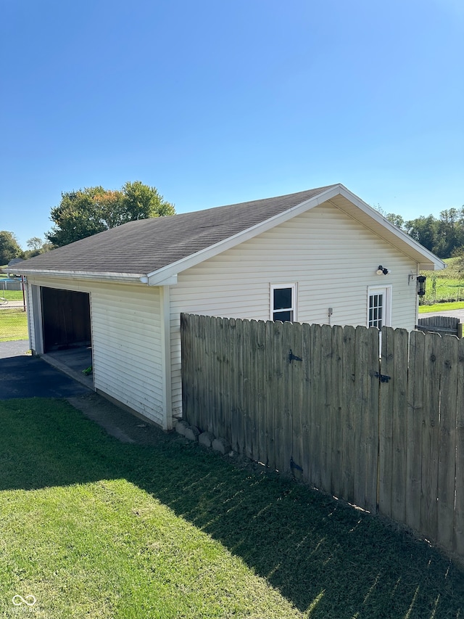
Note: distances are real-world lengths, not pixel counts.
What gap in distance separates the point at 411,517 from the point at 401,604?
93 centimetres

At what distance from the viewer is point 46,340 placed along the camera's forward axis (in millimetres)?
14758

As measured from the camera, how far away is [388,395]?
3.93 m

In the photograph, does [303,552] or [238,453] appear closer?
[303,552]

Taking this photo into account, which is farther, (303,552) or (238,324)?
(238,324)

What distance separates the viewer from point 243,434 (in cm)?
580

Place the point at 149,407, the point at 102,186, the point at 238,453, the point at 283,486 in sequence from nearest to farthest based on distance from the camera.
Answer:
the point at 283,486, the point at 238,453, the point at 149,407, the point at 102,186

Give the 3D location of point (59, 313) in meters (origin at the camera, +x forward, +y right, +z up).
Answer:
(15.21, -6.39, -0.16)

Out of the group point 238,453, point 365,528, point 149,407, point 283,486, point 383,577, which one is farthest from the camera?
point 149,407

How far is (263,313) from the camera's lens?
8.53 m

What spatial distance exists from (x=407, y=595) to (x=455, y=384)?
1636 millimetres

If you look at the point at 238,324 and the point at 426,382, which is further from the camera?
the point at 238,324

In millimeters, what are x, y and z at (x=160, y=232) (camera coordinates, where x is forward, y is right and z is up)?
(10781, -1870, 2012)

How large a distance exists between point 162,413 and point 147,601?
407 centimetres

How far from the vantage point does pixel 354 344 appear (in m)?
4.25

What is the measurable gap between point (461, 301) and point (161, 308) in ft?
120

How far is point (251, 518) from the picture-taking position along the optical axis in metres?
4.23

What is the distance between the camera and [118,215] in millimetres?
48312

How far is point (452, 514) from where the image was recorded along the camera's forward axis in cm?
346

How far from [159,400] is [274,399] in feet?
8.70

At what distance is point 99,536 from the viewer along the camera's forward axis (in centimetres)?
396

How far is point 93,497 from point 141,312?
3.46m

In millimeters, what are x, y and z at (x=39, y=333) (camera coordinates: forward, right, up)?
(14453, -6757, -840)
